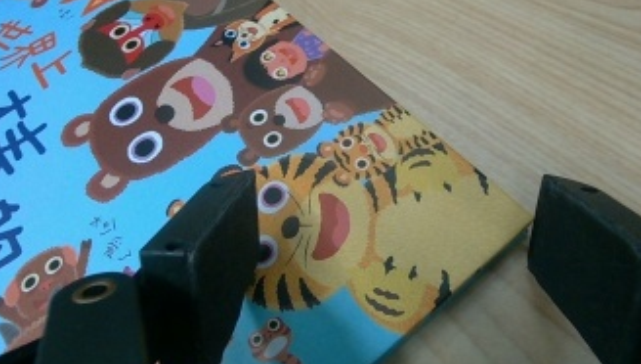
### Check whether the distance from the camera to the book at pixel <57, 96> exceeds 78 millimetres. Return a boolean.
true

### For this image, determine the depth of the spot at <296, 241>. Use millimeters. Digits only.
99

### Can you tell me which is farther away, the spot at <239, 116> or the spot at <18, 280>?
spot at <239, 116>

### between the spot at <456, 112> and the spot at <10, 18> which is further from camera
spot at <10, 18>

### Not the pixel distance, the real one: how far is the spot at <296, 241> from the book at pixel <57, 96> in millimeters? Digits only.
121

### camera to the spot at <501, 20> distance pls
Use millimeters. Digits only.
142

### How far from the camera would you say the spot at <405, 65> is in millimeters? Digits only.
140

